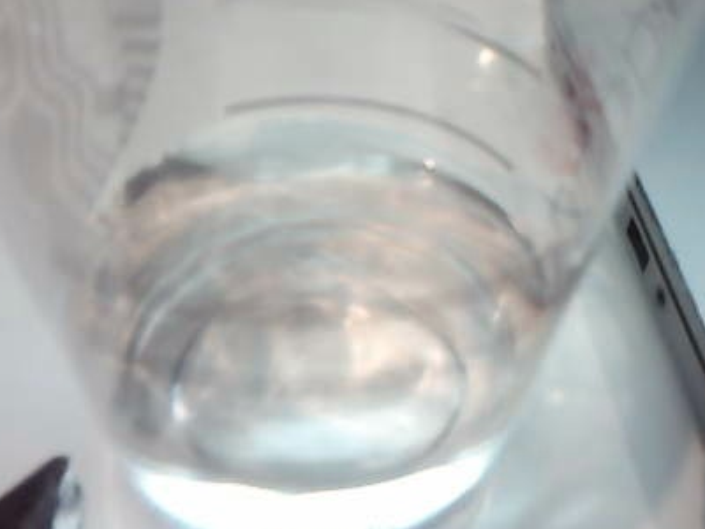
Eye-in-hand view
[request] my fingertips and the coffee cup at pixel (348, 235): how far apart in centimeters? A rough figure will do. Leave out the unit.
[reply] 9
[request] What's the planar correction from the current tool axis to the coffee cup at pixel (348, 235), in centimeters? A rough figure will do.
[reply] 2 left / 2 down
